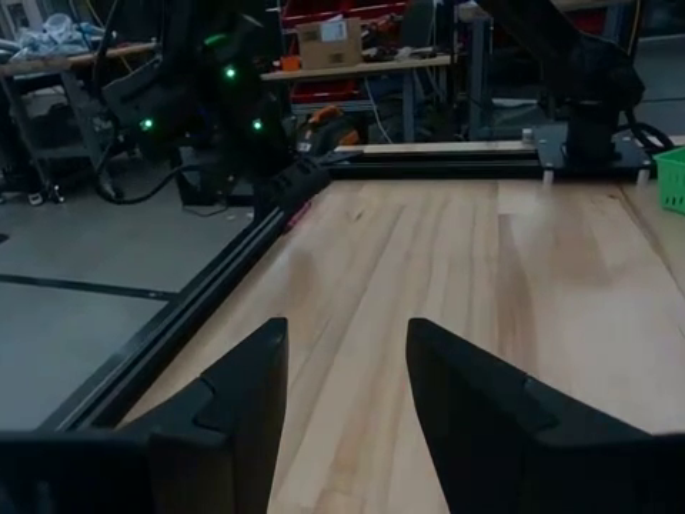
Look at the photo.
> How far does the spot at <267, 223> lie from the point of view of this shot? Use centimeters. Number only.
56
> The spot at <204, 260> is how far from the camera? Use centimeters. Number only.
239
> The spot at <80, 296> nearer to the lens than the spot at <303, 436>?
no
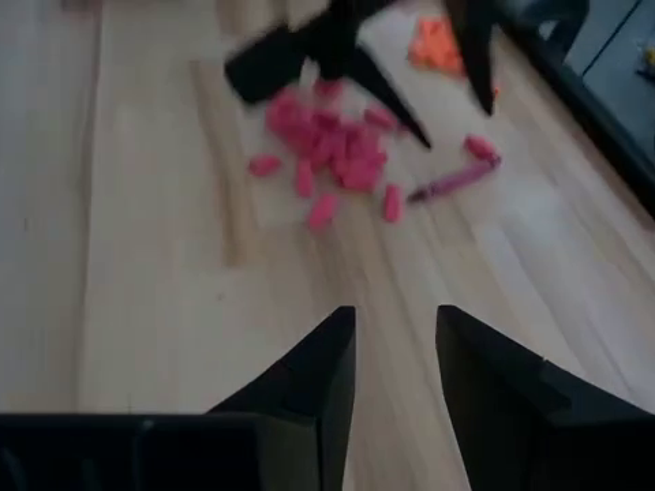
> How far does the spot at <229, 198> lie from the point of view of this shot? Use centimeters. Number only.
28
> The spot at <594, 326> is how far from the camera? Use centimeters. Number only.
26
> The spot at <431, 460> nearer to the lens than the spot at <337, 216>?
yes
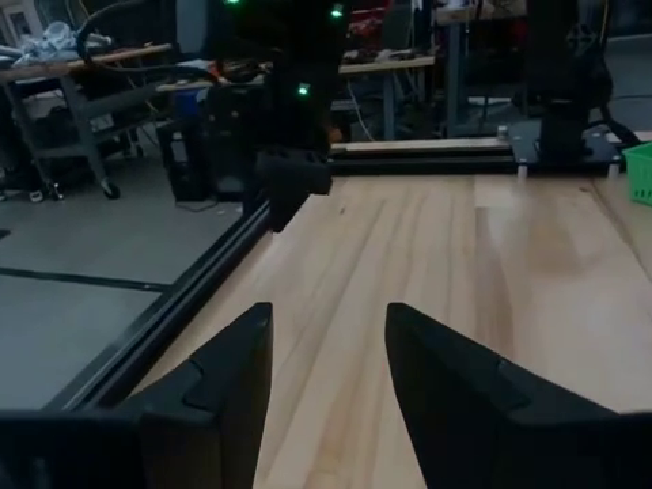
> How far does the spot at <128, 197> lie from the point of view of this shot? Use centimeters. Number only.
337
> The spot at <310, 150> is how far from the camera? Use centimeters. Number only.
35
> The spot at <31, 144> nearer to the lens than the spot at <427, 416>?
no
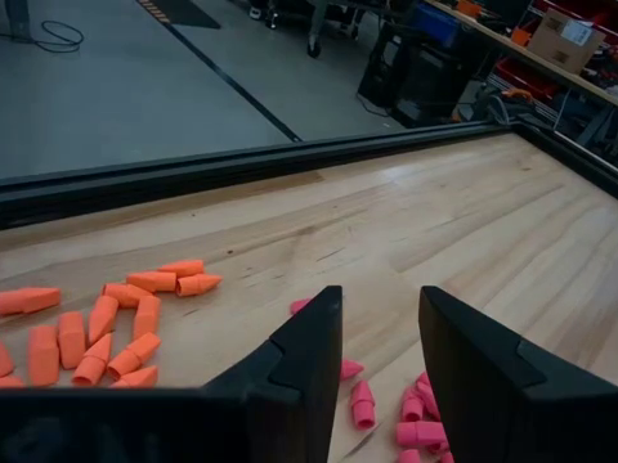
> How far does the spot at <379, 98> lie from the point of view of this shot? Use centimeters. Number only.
311
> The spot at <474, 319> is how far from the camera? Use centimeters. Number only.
8
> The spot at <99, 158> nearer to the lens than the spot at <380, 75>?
yes
